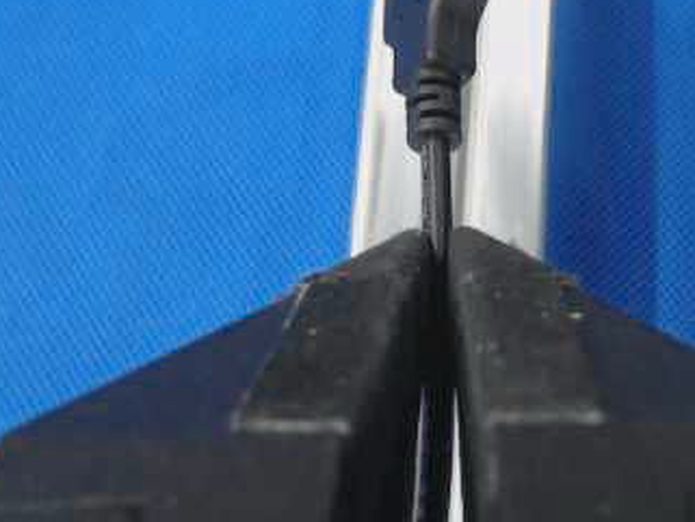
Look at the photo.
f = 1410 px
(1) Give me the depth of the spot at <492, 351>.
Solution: 10.5 centimeters.
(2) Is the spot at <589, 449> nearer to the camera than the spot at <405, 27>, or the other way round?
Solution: The spot at <589, 449> is closest.
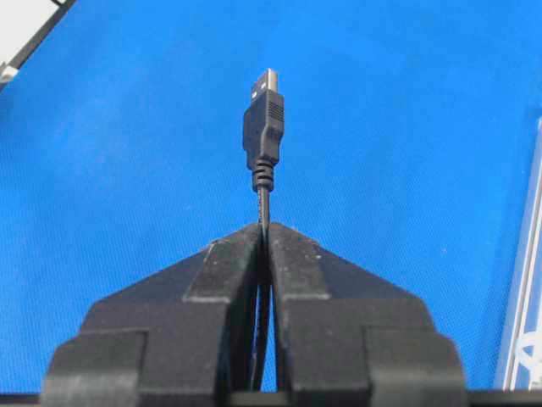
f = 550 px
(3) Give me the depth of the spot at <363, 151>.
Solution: 28.1 centimeters.
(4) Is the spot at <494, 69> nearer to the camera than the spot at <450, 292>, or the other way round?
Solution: The spot at <450, 292> is closest.
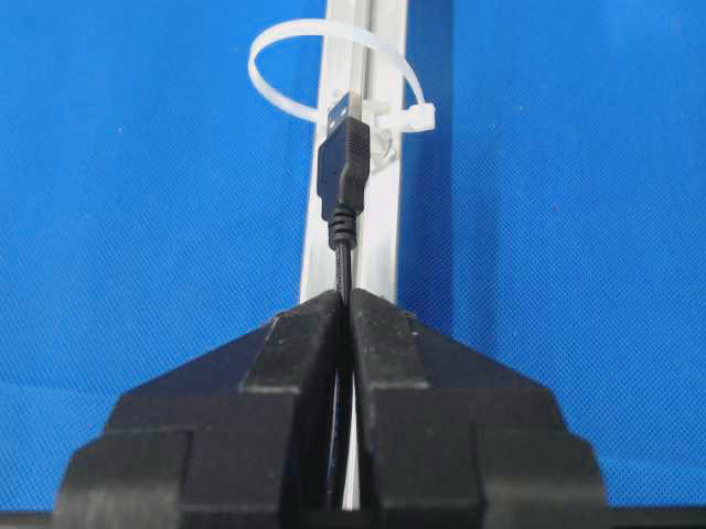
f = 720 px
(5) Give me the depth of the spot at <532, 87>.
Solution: 28.7 centimeters.
